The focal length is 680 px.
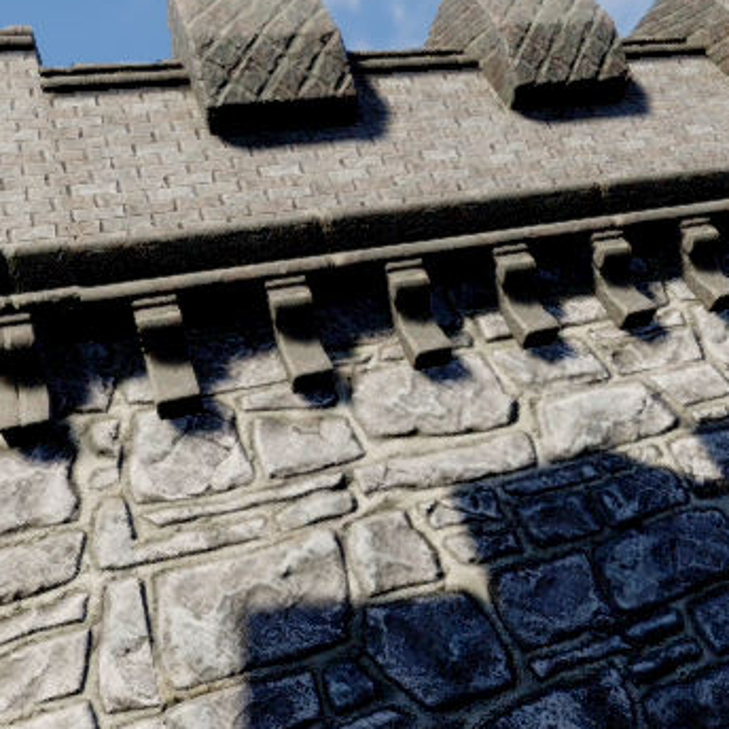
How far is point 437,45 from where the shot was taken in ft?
28.0

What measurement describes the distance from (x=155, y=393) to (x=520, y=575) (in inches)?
113

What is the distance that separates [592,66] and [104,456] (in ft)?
19.9

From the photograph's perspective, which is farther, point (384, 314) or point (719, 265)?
point (719, 265)

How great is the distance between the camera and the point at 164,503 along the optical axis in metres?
4.56

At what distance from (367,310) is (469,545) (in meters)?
2.29

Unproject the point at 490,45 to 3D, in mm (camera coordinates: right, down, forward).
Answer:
(1302, -3162, 7396)

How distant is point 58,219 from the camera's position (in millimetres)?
5439

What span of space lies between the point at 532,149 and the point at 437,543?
13.6 feet

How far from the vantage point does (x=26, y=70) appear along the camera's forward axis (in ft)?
21.7

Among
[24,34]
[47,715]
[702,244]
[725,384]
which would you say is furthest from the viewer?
[24,34]

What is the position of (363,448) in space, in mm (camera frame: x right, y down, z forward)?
(0, 649, 5009)

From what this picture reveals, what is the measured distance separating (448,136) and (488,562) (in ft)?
13.7

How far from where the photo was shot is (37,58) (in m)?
6.85

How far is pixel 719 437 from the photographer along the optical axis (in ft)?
17.8

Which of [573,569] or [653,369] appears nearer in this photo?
[573,569]

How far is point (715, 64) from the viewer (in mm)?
8410

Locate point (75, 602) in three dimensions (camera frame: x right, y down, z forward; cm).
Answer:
(-176, 147, 402)

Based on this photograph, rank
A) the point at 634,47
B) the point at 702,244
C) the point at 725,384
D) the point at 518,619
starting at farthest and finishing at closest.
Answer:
the point at 634,47
the point at 702,244
the point at 725,384
the point at 518,619

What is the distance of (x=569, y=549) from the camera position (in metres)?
4.63

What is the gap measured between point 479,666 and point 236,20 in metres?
5.86

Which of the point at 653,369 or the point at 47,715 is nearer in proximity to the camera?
the point at 47,715

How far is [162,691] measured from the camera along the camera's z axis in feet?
12.3
